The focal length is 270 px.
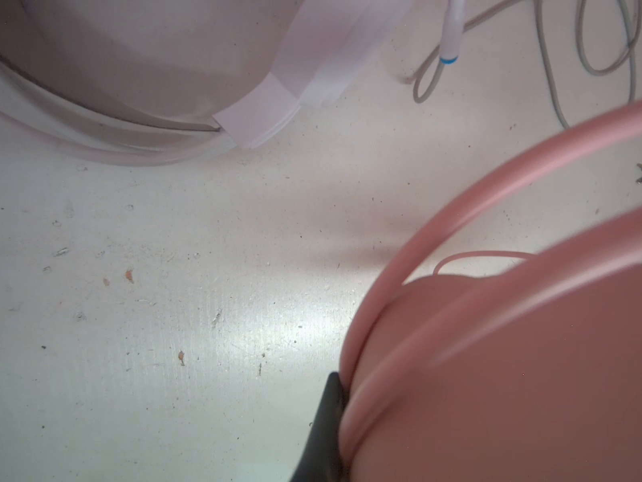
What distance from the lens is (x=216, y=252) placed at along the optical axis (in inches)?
7.71

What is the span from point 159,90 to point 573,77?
14.88 inches

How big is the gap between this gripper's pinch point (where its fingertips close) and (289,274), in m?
0.12

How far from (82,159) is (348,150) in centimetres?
16.3

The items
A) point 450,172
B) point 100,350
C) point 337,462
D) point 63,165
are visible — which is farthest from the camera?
point 450,172

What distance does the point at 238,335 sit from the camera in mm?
212

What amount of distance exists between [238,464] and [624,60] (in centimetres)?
54.4

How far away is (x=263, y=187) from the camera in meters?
0.20

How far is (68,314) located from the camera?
7.12 inches

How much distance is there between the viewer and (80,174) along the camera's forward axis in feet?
0.55

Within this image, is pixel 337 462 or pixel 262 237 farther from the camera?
pixel 262 237

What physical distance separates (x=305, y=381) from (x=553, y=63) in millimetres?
369

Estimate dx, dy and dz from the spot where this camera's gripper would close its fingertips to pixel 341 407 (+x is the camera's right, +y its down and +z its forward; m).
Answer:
(-0.003, -0.005, -0.017)

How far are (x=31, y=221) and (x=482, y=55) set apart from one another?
33.9 centimetres

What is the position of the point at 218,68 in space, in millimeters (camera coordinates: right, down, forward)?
(-63, -101, 174)

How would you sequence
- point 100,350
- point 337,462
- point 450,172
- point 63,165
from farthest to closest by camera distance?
point 450,172 > point 100,350 > point 63,165 > point 337,462

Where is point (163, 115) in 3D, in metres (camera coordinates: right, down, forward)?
(-0.094, -0.071, 0.172)

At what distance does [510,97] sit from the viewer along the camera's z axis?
237 millimetres

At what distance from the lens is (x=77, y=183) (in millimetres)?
169

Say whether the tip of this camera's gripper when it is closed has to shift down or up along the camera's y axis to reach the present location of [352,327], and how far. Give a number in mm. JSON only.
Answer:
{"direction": "up", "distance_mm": 25}

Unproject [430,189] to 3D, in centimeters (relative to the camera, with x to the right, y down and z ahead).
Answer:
(9.9, -4.3, 23.3)

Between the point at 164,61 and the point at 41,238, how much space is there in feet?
0.39

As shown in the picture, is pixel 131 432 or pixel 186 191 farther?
pixel 131 432

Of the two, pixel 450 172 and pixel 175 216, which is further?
pixel 450 172

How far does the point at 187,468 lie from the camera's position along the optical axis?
22.2cm

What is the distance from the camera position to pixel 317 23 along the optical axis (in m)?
0.10

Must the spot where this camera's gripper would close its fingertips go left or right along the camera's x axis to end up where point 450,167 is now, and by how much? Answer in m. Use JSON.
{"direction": "right", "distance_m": 0.110}
